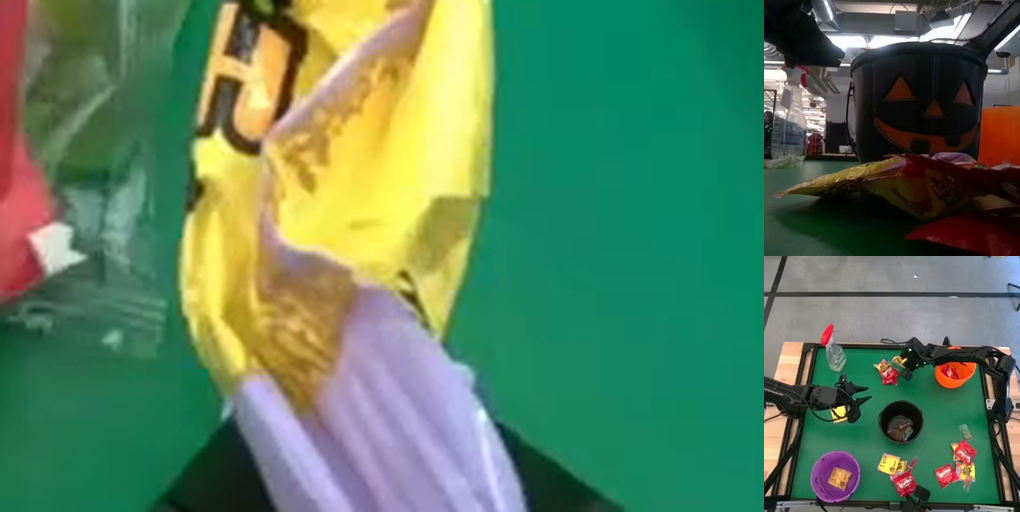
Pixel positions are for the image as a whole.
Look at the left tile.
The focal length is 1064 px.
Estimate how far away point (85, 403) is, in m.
0.145
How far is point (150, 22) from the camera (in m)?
0.144
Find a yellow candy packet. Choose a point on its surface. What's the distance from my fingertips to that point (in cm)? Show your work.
Where the fingertips would meet: pixel (336, 426), depth: about 10.9 cm
Yellow candy packet: pixel (339, 286), depth: about 7.0 cm
Forward = object depth - fingertip depth = 7.0 - 10.9 = -3.9 cm
Right of the fingertips: about -0.3 cm
Down from the fingertips: about -1.6 cm
Total distance = sqrt(forward^2 + right^2 + down^2) = sqrt((-3.9)^2 + (-0.3)^2 + (-1.6)^2) = 4.2 cm
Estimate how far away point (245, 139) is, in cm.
8.1
